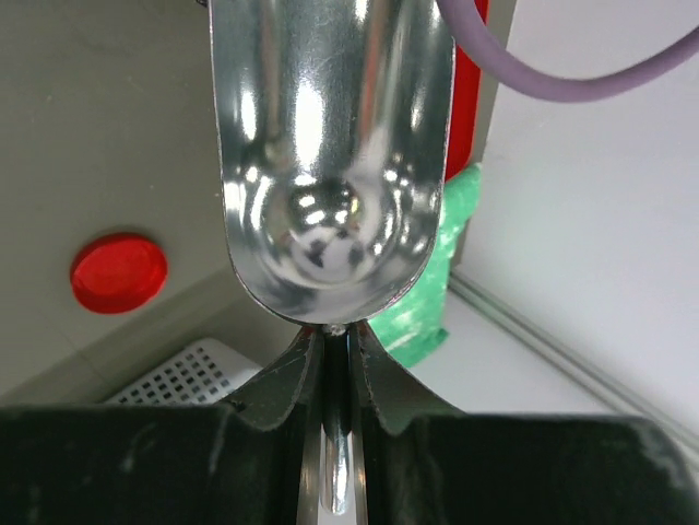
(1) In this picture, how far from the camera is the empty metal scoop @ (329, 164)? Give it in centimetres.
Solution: 11 cm
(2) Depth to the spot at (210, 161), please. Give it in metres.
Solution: 0.32 m
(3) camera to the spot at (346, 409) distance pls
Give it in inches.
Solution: 4 in
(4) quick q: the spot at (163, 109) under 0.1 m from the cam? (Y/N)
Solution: N
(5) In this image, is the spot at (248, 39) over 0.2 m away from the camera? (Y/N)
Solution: N
